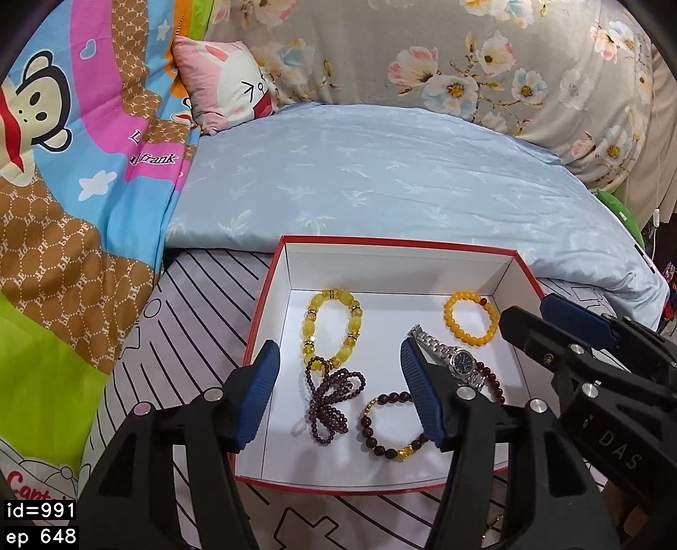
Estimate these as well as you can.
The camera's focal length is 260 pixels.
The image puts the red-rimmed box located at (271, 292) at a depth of 18.1 cm.
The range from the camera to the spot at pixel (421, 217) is 30.1 cm.
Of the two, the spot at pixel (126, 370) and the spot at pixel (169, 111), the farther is the spot at pixel (169, 111).
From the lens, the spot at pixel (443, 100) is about 77.1 cm away.
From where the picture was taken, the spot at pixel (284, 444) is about 14.9 cm away.
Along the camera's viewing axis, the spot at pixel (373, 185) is 35.3 cm out.
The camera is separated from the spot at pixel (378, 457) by 14.4 cm.
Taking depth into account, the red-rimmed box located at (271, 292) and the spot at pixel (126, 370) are 16.4 cm apart.
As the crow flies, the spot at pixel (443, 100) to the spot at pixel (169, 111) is 91.2 cm.
